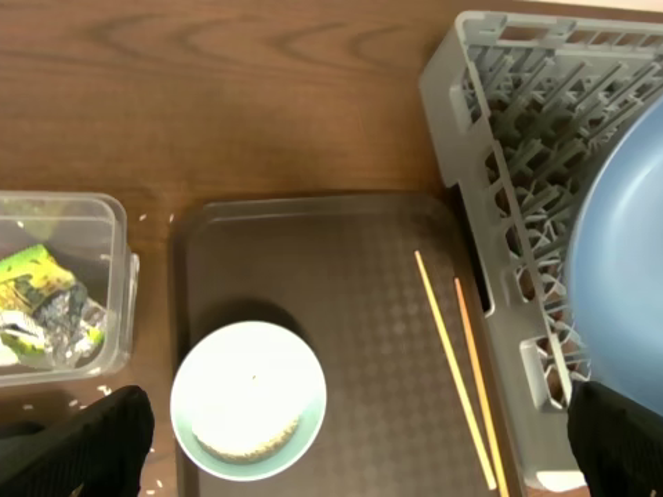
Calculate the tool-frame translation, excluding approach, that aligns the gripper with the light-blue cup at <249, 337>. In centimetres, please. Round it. 9 cm to the left and 16 cm down
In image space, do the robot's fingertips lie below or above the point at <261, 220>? below
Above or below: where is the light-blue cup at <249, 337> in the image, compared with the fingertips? above
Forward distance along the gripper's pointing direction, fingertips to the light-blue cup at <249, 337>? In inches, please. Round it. 9 in
